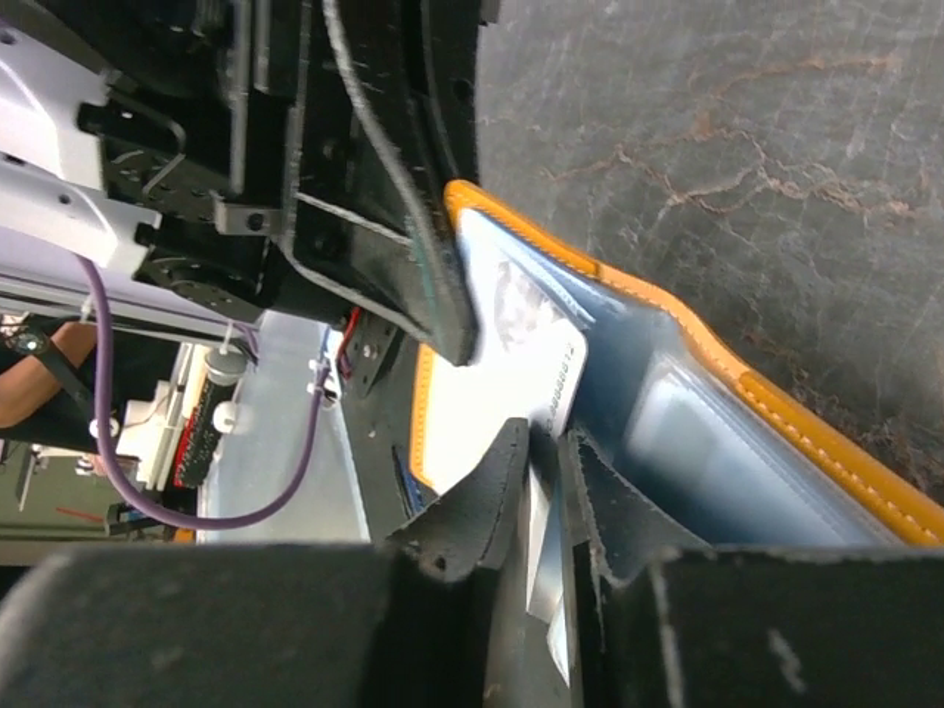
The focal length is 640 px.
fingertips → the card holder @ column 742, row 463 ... 2.2 inches
